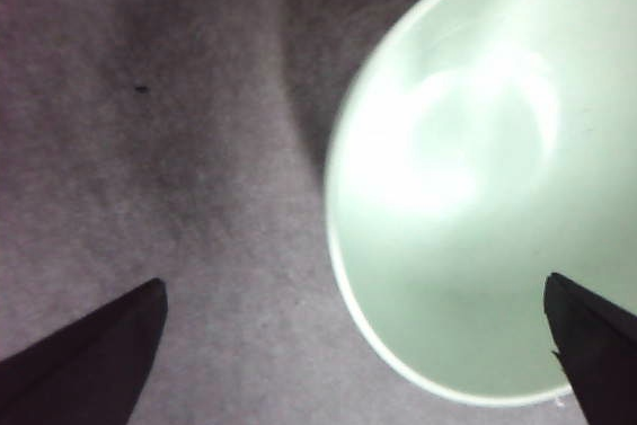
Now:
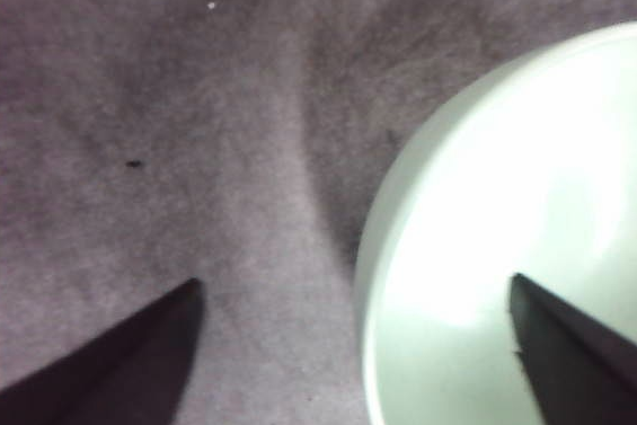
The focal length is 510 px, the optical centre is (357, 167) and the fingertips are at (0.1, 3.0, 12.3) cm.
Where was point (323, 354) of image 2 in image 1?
[306, 263]
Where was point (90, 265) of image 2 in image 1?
[106, 175]
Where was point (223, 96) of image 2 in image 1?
[215, 32]
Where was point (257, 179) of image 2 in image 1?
[245, 105]
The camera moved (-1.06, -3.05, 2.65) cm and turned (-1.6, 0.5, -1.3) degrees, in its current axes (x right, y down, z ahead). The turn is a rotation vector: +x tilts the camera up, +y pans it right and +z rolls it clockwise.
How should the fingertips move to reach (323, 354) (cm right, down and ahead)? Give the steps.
Same point in image 1: (306, 263)
Lens distortion: small
Corrected for the turn = (306, 263) rotated by (1.6, -0.5, 1.3) degrees = (300, 247)
Shift in y = 247 - 354 = -107 px
Pixels from centre = 247 - 167 = 80 px
Depth = (focal length * move down - pixels from centre * move ahead) / shift = (510 * (-3.05) - 80 * 2.65) / (-107) = (-1555.5 - 212) / (-107) = -1767.5 / (-107) = 16.5 cm
Right of the camera = (x - centre x) * depth / focal length = (323 - 357) * 16.5 / 510 = -1.1 cm
Down from the camera = (y - centre y) * depth / focal length = (354 - 167) * 16.5 / 510 = 6.0 cm
From the fingertips = (right, down, depth) - fingertips = (-1.1, 6.0, 16.5) - (0.1, 3.0, 12.3) = (-1.2, 3.0, 4.2) cm
Would the fingertips close on that exact spot? no
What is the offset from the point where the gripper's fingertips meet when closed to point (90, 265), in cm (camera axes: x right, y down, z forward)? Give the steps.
Same point in image 1: (106, 175)
Lens distortion: small
Corrected for the turn = (106, 175) rotated by (1.6, -0.5, 1.3) degrees = (100, 155)
Shift in y = 155 - 265 = -110 px
Pixels from centre = 155 - 167 = -12 px
Depth = (focal length * move down - pixels from centre * move ahead) / shift = (510 * (-3.05) - (-12) * 2.65) / (-110) = (-1555.5 - (-31.8)) / (-110) = -1523.7 / (-110) = 13.9 cm
Right of the camera = (x - centre x) * depth / focal length = (90 - 357) * 13.9 / 510 = -7.3 cm
Down from the camera = (y - centre y) * depth / focal length = (265 - 167) * 13.9 / 510 = 2.7 cm
From the fingertips = (right, down, depth) - fingertips = (-7.3, 2.7, 13.9) - (0.1, 3.0, 12.3) = (-7.4, -0.3, 1.6) cm
Would the fingertips close on that exact spot? no
